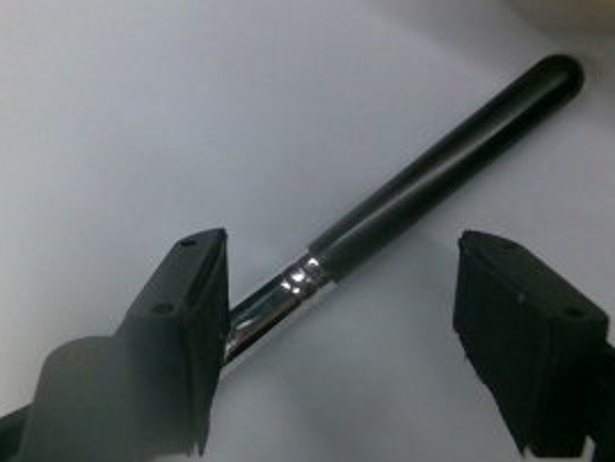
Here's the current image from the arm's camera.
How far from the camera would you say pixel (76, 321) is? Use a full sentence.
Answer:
From the lens, pixel (76, 321) is about 13.9 cm away.
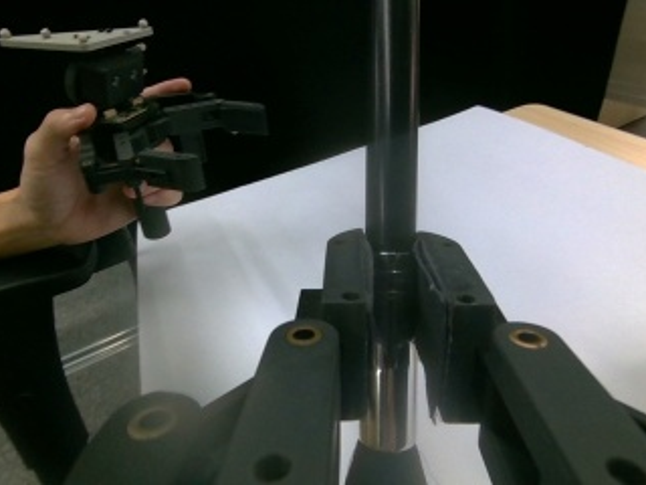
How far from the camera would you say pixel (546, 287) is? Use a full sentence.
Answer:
From the lens, pixel (546, 287) is about 32.3 cm away.
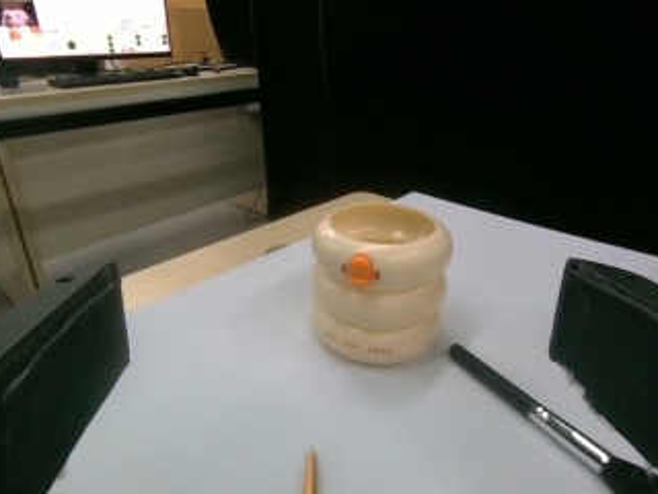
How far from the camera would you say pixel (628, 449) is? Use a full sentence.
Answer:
From the lens, pixel (628, 449) is about 27.7 cm away.
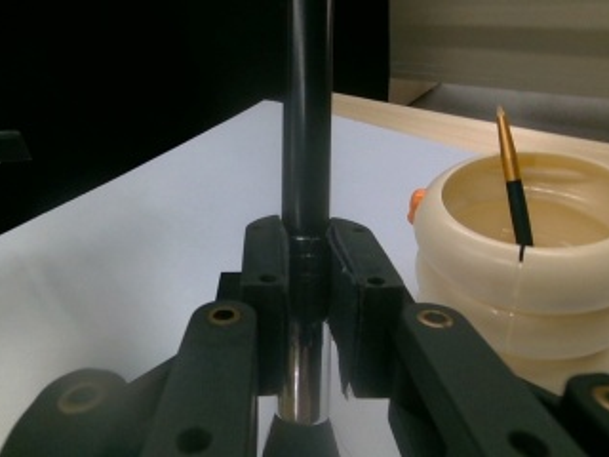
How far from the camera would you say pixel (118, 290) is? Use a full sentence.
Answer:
From the lens, pixel (118, 290) is about 35.0 cm away.
